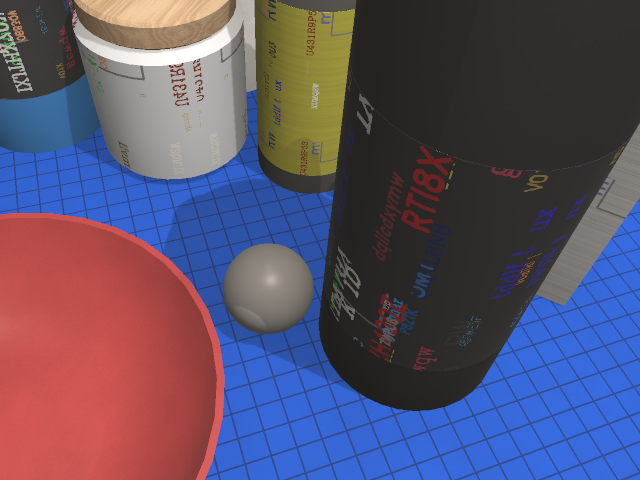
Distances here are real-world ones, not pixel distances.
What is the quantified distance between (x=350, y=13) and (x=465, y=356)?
0.508 ft

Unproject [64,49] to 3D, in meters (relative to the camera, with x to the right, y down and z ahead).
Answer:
(-0.137, -0.102, 0.330)

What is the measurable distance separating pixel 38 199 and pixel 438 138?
26.4cm

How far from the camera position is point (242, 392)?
0.281m

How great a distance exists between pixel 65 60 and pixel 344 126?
208 mm

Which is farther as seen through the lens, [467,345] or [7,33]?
[7,33]

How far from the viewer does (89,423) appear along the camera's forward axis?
264 millimetres

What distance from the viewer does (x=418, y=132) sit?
0.162m

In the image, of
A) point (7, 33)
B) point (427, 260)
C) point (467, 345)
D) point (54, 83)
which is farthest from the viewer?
point (54, 83)

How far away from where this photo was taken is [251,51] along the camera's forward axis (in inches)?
15.37

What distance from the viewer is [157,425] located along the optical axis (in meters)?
0.257

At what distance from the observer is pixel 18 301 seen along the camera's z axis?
11.36 inches

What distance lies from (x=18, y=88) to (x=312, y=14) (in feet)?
0.558

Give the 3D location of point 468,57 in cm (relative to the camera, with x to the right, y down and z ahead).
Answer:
(3.3, -4.1, 13.9)

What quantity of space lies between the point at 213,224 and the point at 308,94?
91mm

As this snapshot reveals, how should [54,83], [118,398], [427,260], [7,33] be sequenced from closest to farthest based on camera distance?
[427,260] < [118,398] < [7,33] < [54,83]

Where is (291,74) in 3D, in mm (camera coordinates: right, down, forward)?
(-14, -80, 297)

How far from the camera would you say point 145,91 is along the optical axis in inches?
11.94

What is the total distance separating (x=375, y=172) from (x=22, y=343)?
0.196m

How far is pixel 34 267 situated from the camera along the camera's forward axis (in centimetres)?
28.9

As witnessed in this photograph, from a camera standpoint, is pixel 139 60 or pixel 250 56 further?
pixel 250 56

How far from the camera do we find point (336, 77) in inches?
11.70
